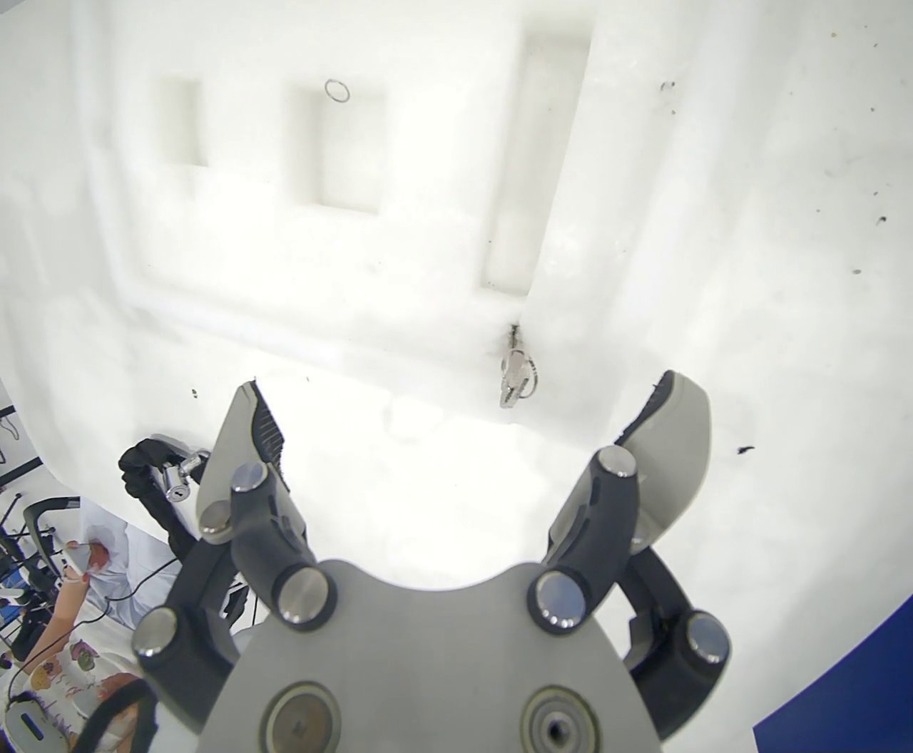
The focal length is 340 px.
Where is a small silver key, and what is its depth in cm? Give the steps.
Pixel: (516, 367)
Opposite edges: (518, 400), (520, 327)
Apparent size = sqrt((520 - 518)^2 + (400 - 327)^2) = 73 px
Real size ≈ 3.2 cm
Distance from the camera = focal length * real size / apparent size = 340 * 3.2 / 73 = 14.9 cm
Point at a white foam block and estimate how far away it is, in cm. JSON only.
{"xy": [399, 272], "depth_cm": 15.8}
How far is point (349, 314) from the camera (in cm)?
17.3
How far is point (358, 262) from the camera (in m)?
0.163
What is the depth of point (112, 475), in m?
0.436
